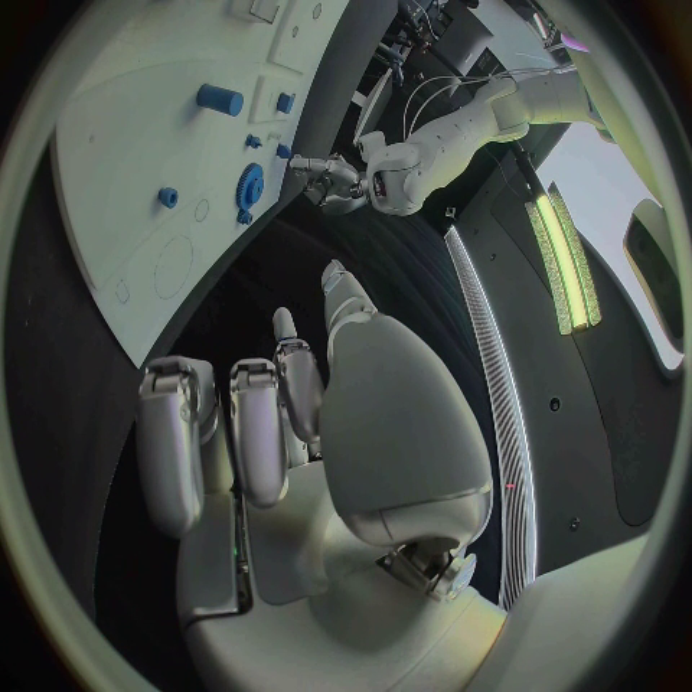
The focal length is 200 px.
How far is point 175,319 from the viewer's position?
21.1 centimetres

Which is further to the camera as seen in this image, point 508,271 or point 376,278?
point 508,271

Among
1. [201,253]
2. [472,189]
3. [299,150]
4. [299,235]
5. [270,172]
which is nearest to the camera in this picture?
[201,253]

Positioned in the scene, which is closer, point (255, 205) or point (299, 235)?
point (255, 205)

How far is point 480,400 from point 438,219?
260.3 centimetres

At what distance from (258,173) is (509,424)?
163.7 centimetres

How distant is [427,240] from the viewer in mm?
2094

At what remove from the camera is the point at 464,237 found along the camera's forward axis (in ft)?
7.553

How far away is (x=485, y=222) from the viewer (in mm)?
1991

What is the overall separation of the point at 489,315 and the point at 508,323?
21.9cm

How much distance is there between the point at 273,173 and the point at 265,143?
0.081 metres

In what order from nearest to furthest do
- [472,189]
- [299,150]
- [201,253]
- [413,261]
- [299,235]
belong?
1. [201,253]
2. [299,150]
3. [299,235]
4. [413,261]
5. [472,189]

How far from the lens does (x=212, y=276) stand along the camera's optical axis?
0.913ft

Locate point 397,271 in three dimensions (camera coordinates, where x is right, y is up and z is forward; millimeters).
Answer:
(380, 403, 1239)

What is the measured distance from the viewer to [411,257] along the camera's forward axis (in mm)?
1503

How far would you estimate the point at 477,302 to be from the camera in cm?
173.1

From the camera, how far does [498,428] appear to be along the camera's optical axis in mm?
1076

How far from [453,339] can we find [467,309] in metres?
0.820

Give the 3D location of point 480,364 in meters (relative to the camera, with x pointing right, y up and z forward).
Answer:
(1.235, -0.122, 1.452)

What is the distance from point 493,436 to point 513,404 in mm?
237

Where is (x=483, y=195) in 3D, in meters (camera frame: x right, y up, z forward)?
(2.183, 1.852, 2.148)

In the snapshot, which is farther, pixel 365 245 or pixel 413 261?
pixel 413 261

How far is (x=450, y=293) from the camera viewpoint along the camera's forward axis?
170.2cm
